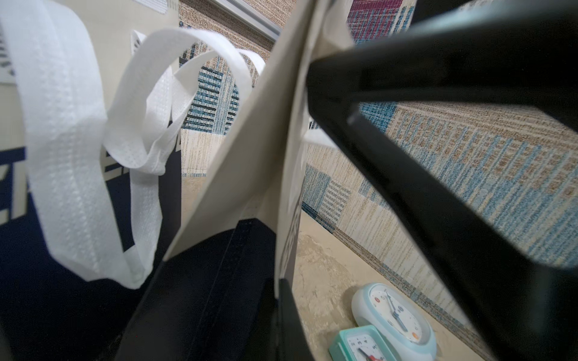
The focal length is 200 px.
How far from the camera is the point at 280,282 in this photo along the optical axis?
0.085m

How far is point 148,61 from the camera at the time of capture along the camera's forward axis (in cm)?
7.4

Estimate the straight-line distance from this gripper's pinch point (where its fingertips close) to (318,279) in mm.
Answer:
290

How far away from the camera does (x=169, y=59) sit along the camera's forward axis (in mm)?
76

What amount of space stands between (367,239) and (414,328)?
0.820ft

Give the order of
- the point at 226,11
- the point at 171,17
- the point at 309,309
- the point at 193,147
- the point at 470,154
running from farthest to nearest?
1. the point at 193,147
2. the point at 226,11
3. the point at 470,154
4. the point at 309,309
5. the point at 171,17

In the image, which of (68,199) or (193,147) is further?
(193,147)

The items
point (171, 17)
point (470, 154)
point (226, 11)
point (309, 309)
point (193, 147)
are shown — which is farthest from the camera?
point (193, 147)

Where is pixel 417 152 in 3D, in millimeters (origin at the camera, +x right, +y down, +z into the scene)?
(304, -48, 443)

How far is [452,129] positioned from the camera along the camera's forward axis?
1.313ft

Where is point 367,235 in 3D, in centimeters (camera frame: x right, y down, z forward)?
(22.9, 14.6, 52.5)

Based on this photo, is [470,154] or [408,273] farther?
[408,273]

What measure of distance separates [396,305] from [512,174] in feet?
0.951

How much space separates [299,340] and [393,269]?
1.703ft

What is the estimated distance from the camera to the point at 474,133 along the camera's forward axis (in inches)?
14.84

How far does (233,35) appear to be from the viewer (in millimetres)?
474

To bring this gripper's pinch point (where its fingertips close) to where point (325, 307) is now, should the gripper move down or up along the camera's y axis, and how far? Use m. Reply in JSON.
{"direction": "down", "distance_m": 0.134}

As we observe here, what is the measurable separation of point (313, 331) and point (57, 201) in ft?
0.947

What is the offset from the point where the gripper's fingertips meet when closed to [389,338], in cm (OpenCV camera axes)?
(13.7, 13.9, 15.5)

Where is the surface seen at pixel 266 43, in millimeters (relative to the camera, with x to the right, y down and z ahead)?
(-33, -325, 531)

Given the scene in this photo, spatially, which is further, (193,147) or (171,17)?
(193,147)

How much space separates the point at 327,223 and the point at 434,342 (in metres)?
0.362

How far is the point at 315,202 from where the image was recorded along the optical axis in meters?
0.645

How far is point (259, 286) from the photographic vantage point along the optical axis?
0.279 feet

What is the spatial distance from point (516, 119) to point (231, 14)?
22.57 inches

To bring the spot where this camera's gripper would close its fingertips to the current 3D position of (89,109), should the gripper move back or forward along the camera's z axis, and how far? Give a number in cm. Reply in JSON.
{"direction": "back", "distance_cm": 2.1}

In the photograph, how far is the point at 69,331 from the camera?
0.374 ft
